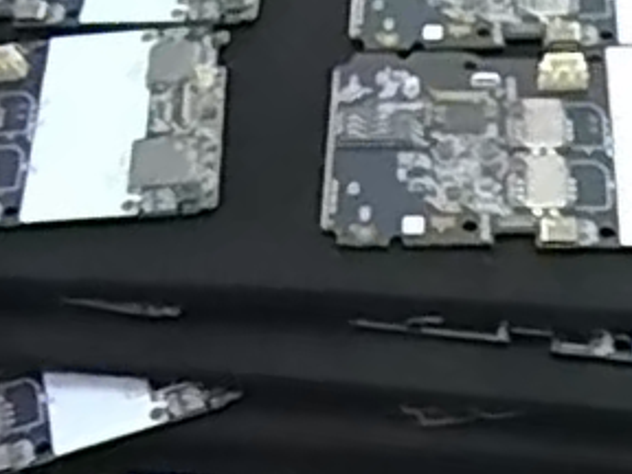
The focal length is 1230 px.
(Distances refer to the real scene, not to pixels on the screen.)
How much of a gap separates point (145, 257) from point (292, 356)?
48 mm

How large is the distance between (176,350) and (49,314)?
3.6 cm

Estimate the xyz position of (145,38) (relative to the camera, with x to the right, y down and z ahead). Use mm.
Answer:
(-51, -59, 366)

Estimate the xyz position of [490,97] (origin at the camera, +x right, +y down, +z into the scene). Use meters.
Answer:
(0.049, -0.039, 0.344)

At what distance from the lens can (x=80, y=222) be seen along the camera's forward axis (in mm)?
335

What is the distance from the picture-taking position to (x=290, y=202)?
0.331m

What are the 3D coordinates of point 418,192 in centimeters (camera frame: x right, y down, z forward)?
(2.7, -1.2, 32.7)

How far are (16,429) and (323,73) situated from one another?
133mm

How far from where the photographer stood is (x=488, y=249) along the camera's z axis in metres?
0.320

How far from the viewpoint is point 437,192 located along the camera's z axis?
327mm

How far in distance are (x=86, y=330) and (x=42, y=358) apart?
0.018 meters

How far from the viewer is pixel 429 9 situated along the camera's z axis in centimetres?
36.4

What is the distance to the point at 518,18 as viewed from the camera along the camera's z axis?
14.08 inches

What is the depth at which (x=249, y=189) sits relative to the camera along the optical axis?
0.337 metres

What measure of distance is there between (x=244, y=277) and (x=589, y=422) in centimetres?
10.1

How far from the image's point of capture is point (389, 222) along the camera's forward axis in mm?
325

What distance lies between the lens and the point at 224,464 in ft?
1.191

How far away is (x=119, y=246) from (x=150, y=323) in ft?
0.074
